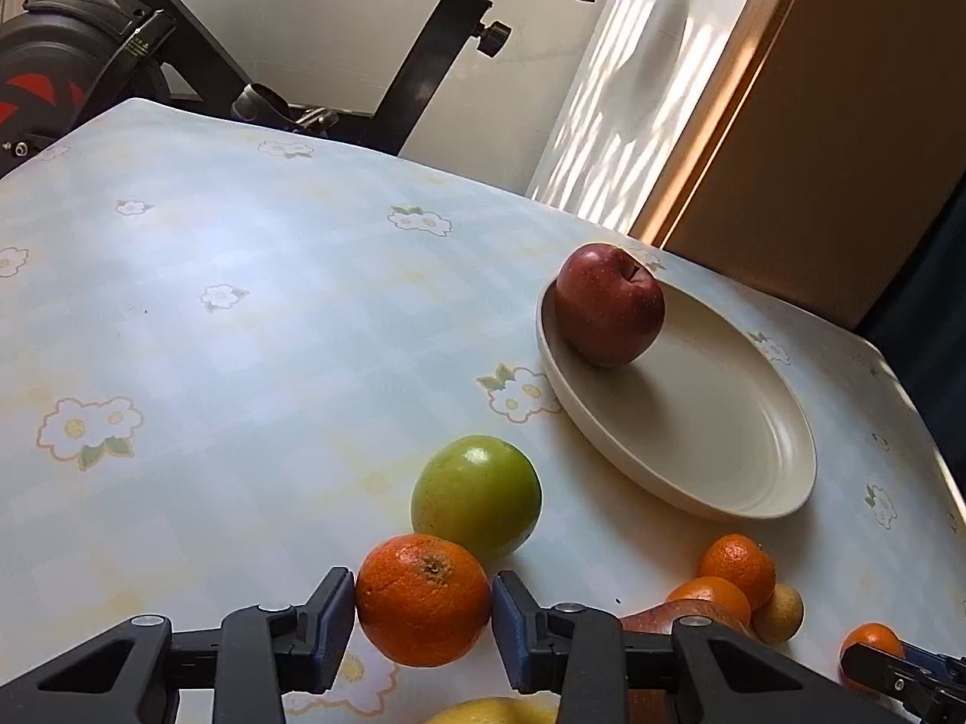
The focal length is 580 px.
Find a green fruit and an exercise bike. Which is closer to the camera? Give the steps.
Green fruit: at (479, 493), depth: about 19.2 cm
Exercise bike: at (89, 42), depth: about 58.6 cm
Compare the depths: 19.2 < 58.6
Closer to the camera: green fruit
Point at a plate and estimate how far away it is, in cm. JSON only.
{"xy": [702, 423], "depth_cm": 31.4}
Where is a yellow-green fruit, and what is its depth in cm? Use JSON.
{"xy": [492, 719], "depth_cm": 14.3}
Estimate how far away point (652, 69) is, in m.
0.572
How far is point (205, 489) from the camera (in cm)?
20.9
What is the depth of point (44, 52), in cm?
58.2
